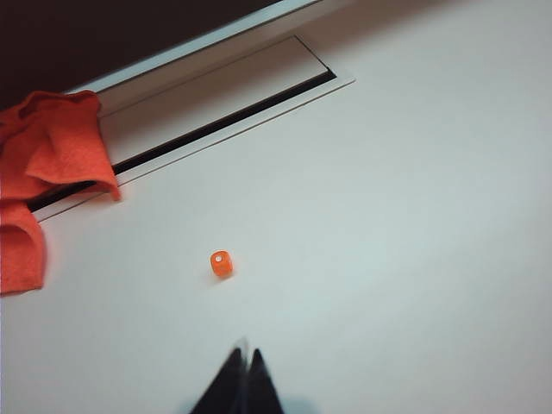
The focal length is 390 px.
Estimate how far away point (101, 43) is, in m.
0.382
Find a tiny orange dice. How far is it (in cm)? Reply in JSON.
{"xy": [221, 262], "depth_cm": 25.1}
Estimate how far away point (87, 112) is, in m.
0.372
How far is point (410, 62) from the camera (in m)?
0.354
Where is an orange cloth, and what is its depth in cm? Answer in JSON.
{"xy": [50, 141], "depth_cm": 34.2}
